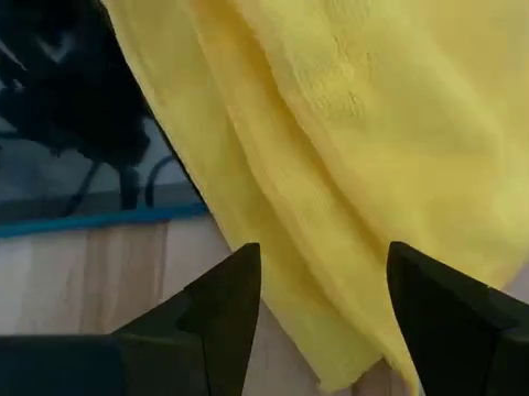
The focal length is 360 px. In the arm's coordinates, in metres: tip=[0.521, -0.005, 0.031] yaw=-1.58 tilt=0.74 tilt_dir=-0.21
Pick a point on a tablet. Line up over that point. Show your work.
Tablet: at (61, 161)
Where the gripper would land: (313, 270)
Error right in the image ≈ -0.092 m
Error up in the image ≈ 0.037 m
Image right, in the arm's axes = (cos(yaw), sin(yaw)) = (cos(-1.58), sin(-1.58)) = (-0.009, -1.000)
Image up, in the arm's axes = (-sin(yaw), cos(yaw)) = (1.000, -0.009)
Move = error right * image right + error up * image up = -0.092 * (-0.009, -1.000) + 0.037 * (1.000, -0.009) = (0.038, 0.092) m
Target = tip + move = (0.521, -0.005) + (0.038, 0.092) = (0.559, 0.087) m
Length of the move = sqrt(0.038^2 + 0.092^2) = 0.100 m
Lined up before moving (within 0.02 m)? 0.100 >= 0.02, so no
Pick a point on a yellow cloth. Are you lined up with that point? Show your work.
Yellow cloth: at (377, 121)
Where the gripper would land: (313, 270)
Error right in the image ≈ 0.022 m
Error up in the image ≈ 0.055 m
Image right, in the arm's axes = (cos(yaw), sin(yaw)) = (cos(-1.58), sin(-1.58)) = (-0.009, -1.000)
Image up, in the arm's axes = (-sin(yaw), cos(yaw)) = (1.000, -0.009)
Move = error right * image right + error up * image up = 0.022 * (-0.009, -1.000) + 0.055 * (1.000, -0.009) = (0.055, -0.022) m
Target = tip + move = (0.521, -0.005) + (0.055, -0.022) = (0.576, -0.027) m
Length of the move = sqrt(0.055^2 + (-0.022)^2) = 0.059 m
Lined up (within 0.02 m)? 0.059 >= 0.02, so no
